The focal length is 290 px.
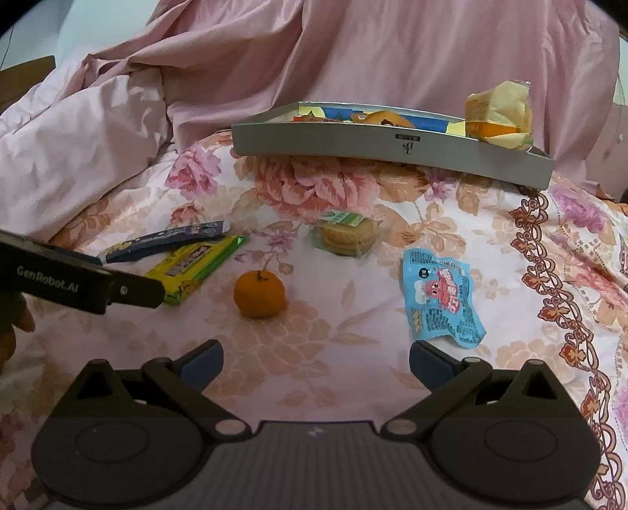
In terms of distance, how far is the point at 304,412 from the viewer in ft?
0.467

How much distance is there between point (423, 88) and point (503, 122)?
330mm

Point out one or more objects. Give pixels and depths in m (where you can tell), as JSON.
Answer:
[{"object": "light blue packet", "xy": [442, 302], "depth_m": 0.188}, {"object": "yellow bar", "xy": [196, 267], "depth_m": 0.220}, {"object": "pink duvet", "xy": [98, 130], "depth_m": 0.258}, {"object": "dark blue snack bar", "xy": [165, 239], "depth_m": 0.249}, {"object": "clear-wrapped biscuit pack", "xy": [345, 234]}, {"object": "grey box", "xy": [353, 145], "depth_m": 0.252}]

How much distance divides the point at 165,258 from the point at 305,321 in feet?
0.450

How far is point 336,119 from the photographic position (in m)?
0.442

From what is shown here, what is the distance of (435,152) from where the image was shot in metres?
0.236

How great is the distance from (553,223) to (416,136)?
7.34 inches

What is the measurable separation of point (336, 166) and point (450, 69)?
359 mm

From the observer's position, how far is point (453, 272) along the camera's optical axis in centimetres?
21.4

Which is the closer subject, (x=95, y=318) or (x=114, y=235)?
(x=95, y=318)

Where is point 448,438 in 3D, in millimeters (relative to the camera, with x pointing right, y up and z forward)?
(27, -34, 49)

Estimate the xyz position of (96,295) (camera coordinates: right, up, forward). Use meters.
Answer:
(-0.103, -0.010, 0.106)

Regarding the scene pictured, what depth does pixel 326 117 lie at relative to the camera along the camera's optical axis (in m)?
0.445

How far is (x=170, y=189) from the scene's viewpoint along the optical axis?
332mm

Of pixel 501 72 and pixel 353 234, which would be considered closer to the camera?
pixel 353 234

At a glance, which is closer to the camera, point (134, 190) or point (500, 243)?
point (500, 243)

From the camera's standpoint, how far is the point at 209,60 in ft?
1.141

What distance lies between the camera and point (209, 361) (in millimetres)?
105
